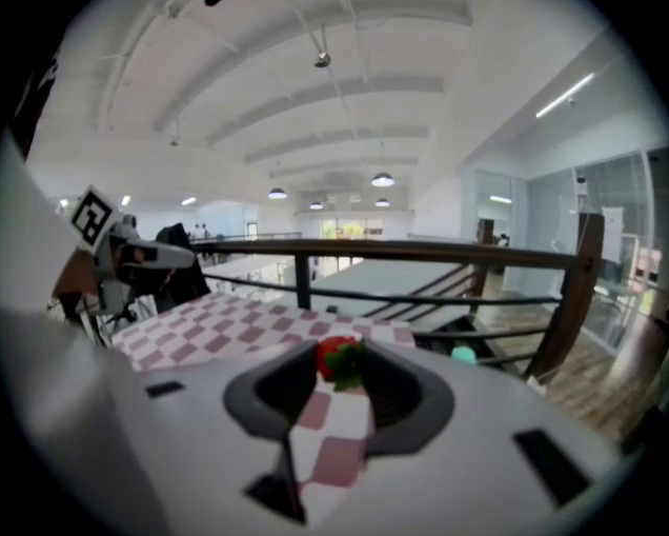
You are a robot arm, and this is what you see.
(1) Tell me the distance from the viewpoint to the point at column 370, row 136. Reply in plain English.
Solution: The distance between the lens and the point at column 370, row 136 is 130.0 inches.
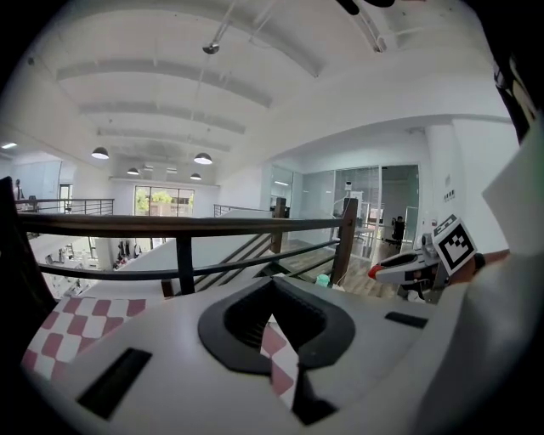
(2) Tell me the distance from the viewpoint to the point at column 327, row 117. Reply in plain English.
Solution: The distance between the lens and the point at column 327, row 117 is 61.0 inches.
